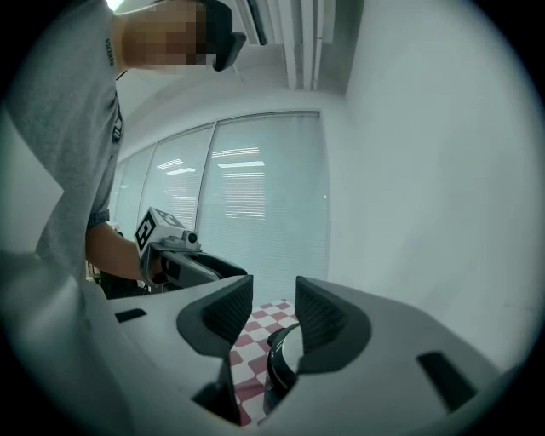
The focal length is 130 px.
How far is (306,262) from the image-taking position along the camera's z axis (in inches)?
33.26

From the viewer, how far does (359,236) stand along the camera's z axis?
0.78 meters

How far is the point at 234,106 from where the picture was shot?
1126 mm

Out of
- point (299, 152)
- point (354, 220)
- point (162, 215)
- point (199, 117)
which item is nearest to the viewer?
point (162, 215)

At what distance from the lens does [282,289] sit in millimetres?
843

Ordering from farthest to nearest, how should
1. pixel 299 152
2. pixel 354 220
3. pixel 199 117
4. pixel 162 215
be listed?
pixel 199 117 → pixel 299 152 → pixel 354 220 → pixel 162 215

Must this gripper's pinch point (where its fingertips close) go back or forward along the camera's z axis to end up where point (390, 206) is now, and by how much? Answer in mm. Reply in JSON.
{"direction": "forward", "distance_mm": 432}

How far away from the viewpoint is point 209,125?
1163 millimetres

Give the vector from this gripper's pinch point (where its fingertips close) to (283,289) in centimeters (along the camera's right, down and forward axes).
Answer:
(7.0, 47.0, 73.5)

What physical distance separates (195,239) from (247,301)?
0.17 meters

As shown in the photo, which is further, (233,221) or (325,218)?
(233,221)

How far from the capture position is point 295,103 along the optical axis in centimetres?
101.7

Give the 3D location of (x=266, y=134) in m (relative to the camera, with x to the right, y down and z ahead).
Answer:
(-0.081, -0.727, 1.040)

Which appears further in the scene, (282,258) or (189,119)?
(189,119)

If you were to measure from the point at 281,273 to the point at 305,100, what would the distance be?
1.57m

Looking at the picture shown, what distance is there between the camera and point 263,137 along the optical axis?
3.407ft

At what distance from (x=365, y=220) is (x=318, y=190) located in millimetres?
394

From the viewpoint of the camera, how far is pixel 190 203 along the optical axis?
1.05m

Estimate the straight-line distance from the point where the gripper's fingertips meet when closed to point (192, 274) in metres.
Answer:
0.08

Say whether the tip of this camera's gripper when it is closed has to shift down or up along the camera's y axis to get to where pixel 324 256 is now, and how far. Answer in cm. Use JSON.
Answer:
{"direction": "down", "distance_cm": 22.9}

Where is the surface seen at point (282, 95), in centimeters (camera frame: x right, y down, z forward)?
(7.4, -124.6, 105.6)

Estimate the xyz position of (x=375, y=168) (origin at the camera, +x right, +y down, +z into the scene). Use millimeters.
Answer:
(627, -294, 657)

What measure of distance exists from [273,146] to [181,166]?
988mm

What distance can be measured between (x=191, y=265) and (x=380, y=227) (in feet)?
2.83

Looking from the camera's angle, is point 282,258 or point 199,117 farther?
point 199,117

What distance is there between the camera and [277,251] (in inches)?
34.92

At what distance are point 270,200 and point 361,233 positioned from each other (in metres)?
0.69
